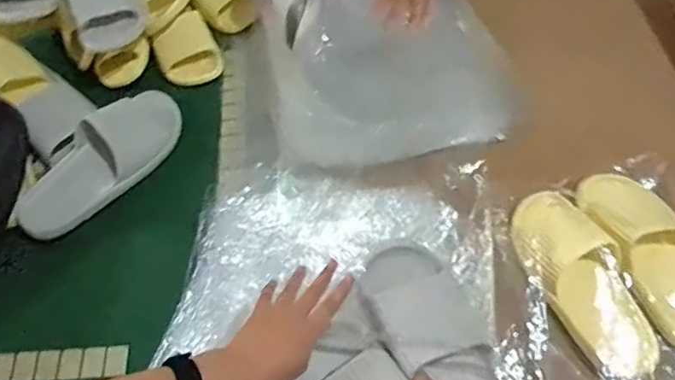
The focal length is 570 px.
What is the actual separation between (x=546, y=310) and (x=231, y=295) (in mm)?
388

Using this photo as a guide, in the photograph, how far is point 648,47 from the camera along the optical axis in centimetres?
98.6

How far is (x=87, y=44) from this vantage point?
34.41 inches

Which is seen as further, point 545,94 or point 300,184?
point 545,94

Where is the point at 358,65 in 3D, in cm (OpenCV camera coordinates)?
(3.3, -19.7, 90.6)

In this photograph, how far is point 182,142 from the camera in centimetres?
87.8

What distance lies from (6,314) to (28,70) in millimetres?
410

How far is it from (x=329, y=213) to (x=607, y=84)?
22.92 inches

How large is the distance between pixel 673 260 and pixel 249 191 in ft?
1.790

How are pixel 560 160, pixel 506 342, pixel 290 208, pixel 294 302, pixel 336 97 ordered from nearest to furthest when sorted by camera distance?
pixel 294 302
pixel 506 342
pixel 290 208
pixel 336 97
pixel 560 160

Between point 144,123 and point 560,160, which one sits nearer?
point 144,123

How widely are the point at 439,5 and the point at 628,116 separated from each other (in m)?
0.376

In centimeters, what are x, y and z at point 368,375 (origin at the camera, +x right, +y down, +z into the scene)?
(3.0, 18.1, 56.1)

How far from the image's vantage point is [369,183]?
31.86 inches

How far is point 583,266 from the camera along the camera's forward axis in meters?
0.705

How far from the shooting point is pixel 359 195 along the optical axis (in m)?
0.804

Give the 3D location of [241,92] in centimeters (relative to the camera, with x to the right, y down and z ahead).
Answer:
(-15.7, -15.8, 92.4)

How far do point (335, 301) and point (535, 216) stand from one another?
335 mm

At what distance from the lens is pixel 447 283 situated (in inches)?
23.95

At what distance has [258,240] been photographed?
755 millimetres

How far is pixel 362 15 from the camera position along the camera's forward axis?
98.2 cm

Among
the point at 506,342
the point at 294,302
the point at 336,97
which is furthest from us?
the point at 336,97
